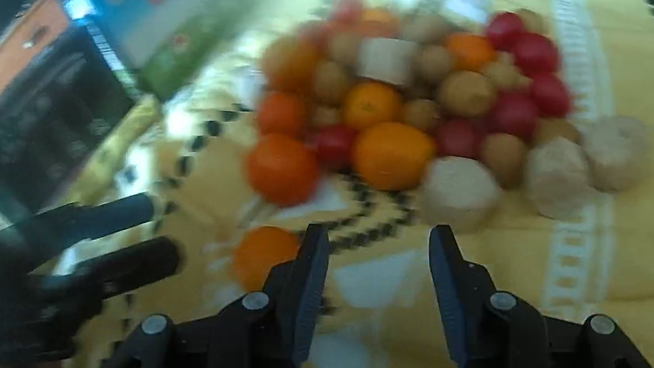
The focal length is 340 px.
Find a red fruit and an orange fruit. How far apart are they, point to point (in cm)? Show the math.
Red fruit: at (549, 93), depth ≈ 16.3 cm
Orange fruit: at (283, 169), depth ≈ 17.4 cm
Gap in the image plane ≈ 14.6 cm
Depth gap = 17.4 − 16.3 = 1.1 cm
Distance = √(gap in the image plane² + depth gap²) = √(14.6² + 1.1²) = 14.6 cm
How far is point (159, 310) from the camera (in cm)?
15.5
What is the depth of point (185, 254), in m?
0.17
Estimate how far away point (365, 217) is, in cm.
17.0
